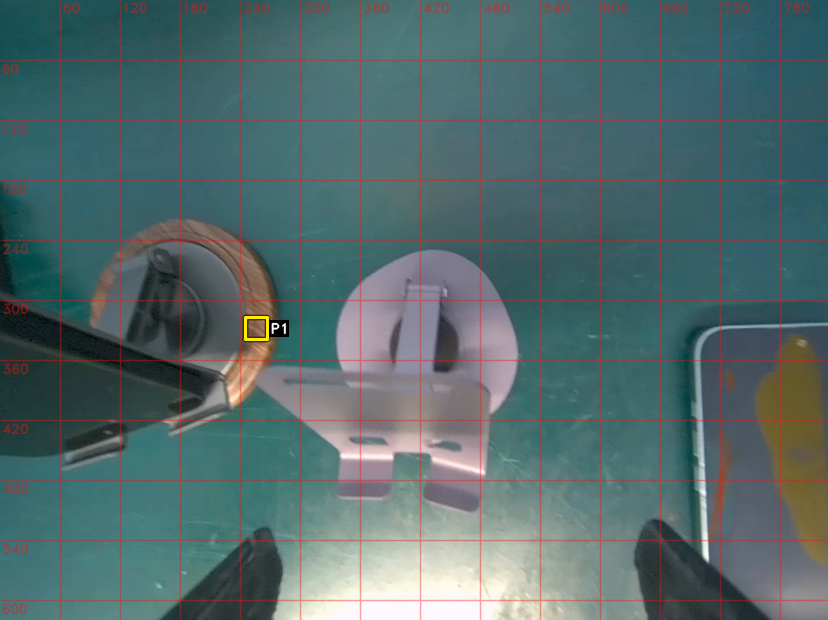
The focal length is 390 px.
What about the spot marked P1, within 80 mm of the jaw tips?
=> no
